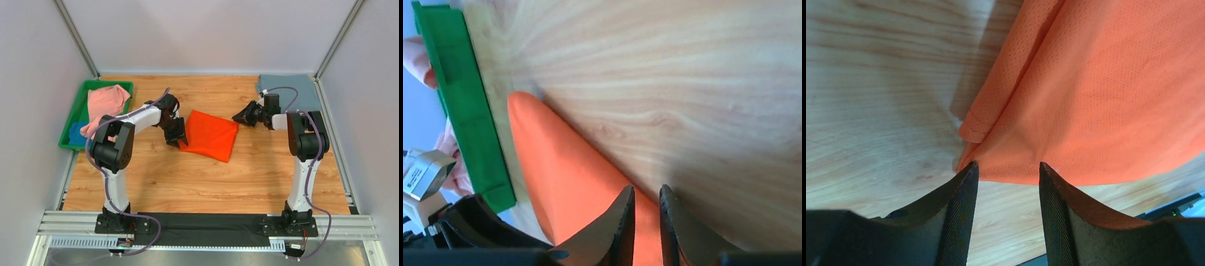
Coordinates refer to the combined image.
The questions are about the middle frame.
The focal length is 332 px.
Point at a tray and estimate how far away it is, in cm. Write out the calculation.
Position in the image: (467, 101)
Edge pixels: (434, 5), (502, 210)
Apparent size = √((502 - 434)² + (210 - 5)²) = 216 px
Actual size ≈ 34.9 cm
Depth = focal length × actual size / apparent size = 332 × 34.9 / 216 = 53.6 cm
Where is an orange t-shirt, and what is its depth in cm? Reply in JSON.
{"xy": [564, 169], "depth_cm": 21.9}
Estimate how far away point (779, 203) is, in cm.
10.1
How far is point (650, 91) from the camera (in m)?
0.142
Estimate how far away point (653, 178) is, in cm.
16.1
